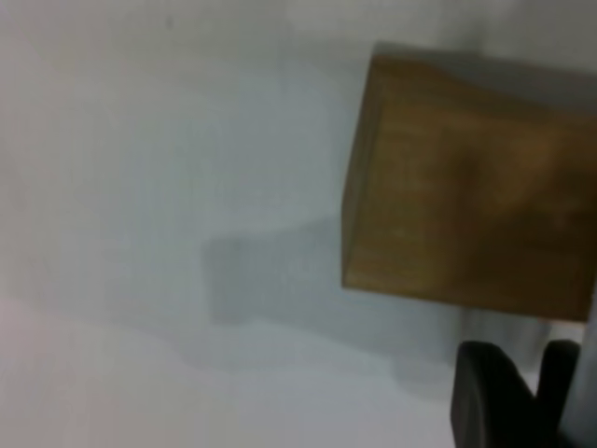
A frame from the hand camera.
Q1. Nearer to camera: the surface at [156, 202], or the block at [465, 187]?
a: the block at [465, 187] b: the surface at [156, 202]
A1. a

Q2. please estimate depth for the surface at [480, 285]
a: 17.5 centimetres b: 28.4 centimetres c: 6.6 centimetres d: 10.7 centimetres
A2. d

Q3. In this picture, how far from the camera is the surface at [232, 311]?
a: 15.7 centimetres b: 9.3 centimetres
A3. a

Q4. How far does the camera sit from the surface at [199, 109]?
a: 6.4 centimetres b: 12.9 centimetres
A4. b

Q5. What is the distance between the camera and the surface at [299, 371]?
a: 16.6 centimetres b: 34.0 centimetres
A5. a

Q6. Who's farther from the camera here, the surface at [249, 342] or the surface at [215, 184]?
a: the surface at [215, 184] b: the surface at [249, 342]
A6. b

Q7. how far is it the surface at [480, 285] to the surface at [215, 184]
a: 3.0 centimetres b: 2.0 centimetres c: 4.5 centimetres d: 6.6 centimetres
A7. d

